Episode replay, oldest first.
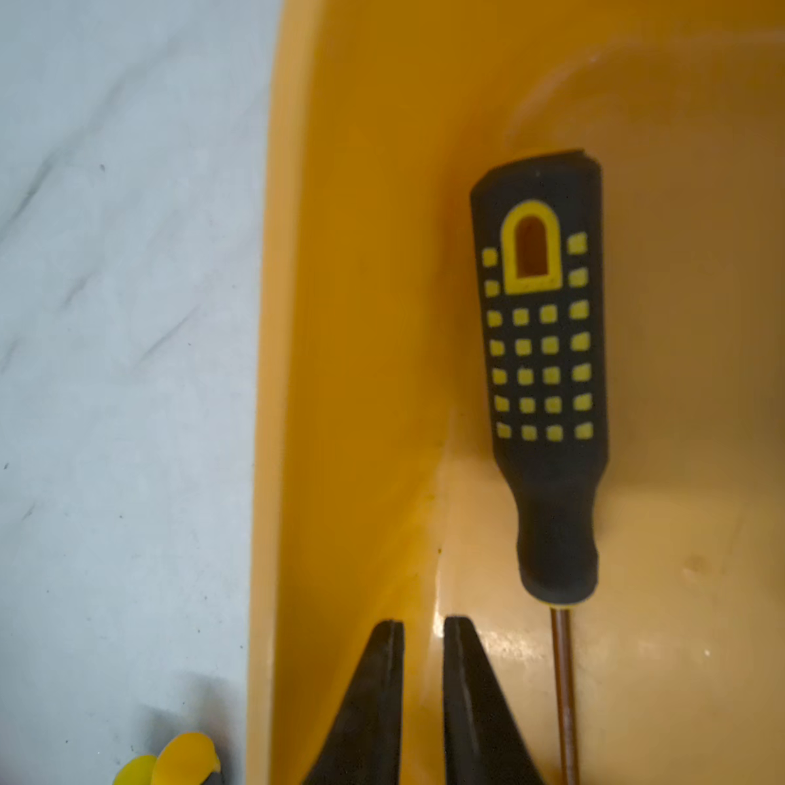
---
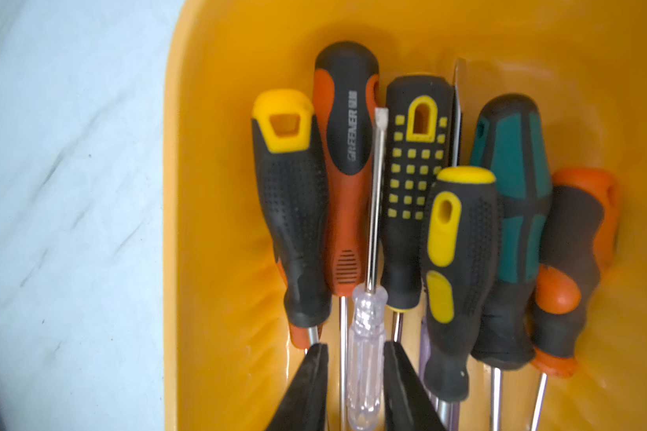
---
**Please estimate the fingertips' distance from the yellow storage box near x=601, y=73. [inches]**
5.2 inches

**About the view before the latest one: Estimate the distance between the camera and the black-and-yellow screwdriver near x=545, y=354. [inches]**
3.4 inches

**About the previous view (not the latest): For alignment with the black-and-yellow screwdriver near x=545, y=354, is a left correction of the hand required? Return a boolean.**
false

